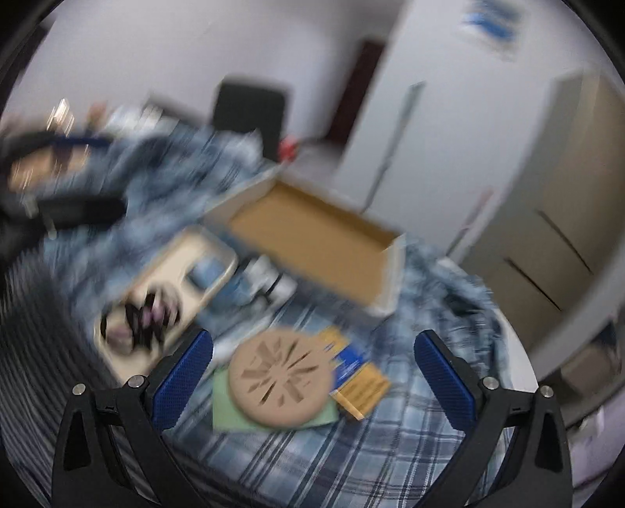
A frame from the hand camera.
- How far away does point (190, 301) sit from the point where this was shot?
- 18.1 cm
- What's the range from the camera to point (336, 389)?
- 18.2 cm
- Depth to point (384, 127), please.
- 116.3 cm
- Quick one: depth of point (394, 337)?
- 26.5 cm
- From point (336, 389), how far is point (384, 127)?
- 136.5 cm
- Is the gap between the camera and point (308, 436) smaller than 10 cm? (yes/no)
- no
